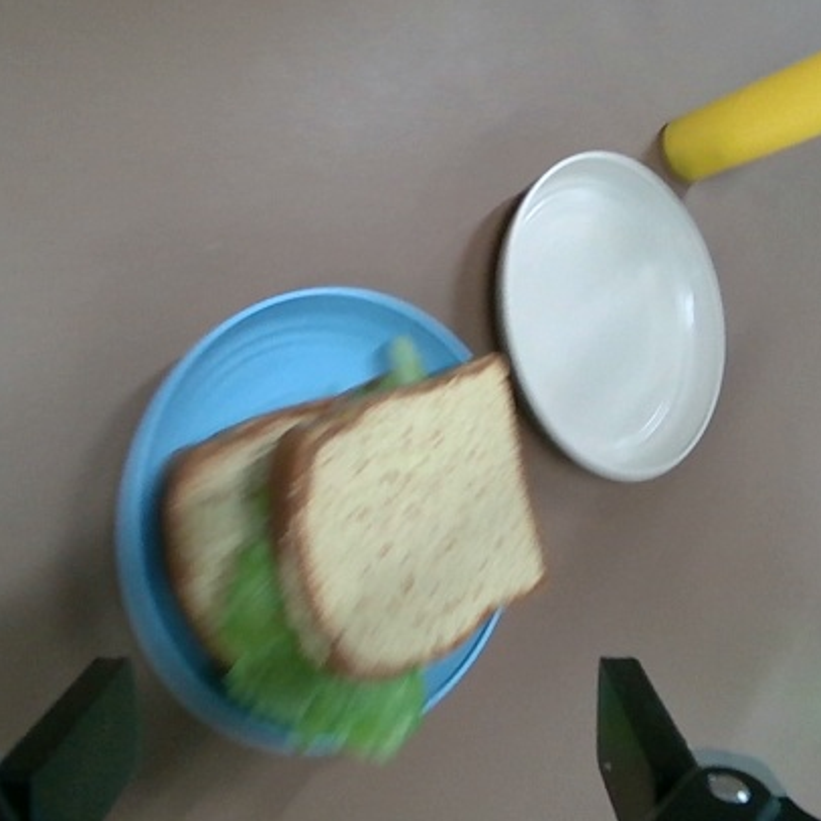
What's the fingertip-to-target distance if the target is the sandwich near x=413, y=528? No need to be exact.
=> About 0.15 meters from the sandwich near x=413, y=528.
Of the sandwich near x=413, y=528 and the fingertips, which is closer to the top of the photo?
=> The sandwich near x=413, y=528 is closer to the top edge than the fingertips.
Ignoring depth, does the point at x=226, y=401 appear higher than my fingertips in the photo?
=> Yes.
